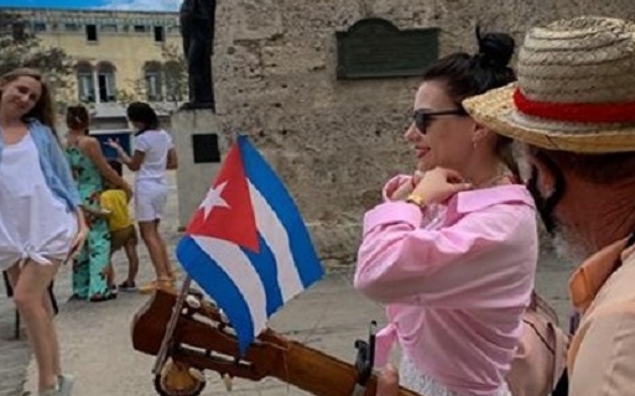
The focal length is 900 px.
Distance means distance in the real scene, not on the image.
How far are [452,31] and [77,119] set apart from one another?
3235 mm

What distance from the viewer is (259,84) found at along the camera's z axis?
23.3 ft

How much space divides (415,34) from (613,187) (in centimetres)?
591

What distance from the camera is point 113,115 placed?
245 ft

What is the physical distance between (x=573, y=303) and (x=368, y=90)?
19.1 ft

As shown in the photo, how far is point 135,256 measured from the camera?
8211 mm

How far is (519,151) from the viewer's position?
61.1 inches

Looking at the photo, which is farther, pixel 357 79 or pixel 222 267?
pixel 357 79

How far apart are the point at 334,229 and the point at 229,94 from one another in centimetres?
136

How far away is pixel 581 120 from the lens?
4.10ft

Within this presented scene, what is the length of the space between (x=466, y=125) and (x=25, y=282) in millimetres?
2909

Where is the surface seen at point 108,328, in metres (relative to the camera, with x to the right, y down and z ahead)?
(-1.44, 0.90, 6.26)

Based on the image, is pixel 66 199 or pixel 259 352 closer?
pixel 259 352

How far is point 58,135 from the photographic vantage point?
524 centimetres

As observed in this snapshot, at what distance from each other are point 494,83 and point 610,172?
939 millimetres

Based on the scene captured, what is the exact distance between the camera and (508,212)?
2.00m

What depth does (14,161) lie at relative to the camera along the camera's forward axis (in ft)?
15.3

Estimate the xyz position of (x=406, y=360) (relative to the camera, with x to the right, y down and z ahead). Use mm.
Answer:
(218, 399, 2174)

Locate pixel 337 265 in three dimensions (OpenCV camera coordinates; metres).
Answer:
(0.16, 0.55, 7.26)

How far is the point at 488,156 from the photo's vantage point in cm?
218

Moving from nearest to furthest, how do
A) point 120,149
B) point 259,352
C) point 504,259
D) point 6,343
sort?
point 259,352 < point 504,259 < point 6,343 < point 120,149

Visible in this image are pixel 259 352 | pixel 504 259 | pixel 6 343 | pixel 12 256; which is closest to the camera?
pixel 259 352

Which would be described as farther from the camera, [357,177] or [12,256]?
[357,177]
